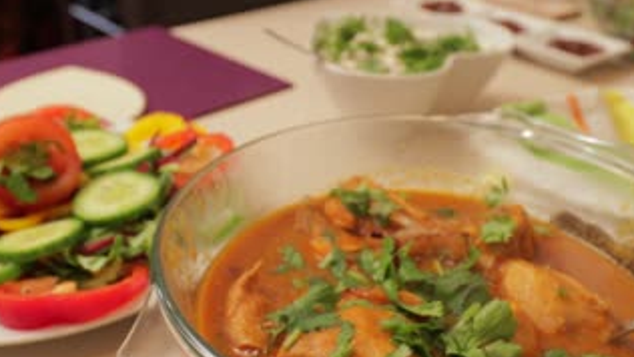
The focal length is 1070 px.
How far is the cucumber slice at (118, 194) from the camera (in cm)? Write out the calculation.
Edges: (72, 209), (163, 186)
Physical size ≈ 5.3 cm
Apparent size = sqrt((163 - 72)^2 + (209 - 186)^2) = 94 px
Depth = focal length * physical size / apparent size = 1070 * 5.3 / 94 = 60.3 cm
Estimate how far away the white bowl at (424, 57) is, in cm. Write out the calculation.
Edges: (310, 47), (513, 47)
Physical size ≈ 14.0 cm
Apparent size = 513 - 310 = 203 px
Depth = focal length * physical size / apparent size = 1070 * 14.0 / 203 = 73.8 cm
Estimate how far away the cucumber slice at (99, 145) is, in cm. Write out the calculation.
Edges: (78, 153), (124, 137)
Physical size ≈ 3.0 cm
Apparent size = sqrt((124 - 78)^2 + (153 - 137)^2) = 49 px
Depth = focal length * physical size / apparent size = 1070 * 3.0 / 49 = 65.5 cm
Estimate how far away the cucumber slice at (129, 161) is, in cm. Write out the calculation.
Edges: (87, 171), (161, 152)
Physical size ≈ 4.6 cm
Apparent size = sqrt((161 - 87)^2 + (171 - 152)^2) = 76 px
Depth = focal length * physical size / apparent size = 1070 * 4.6 / 76 = 64.8 cm
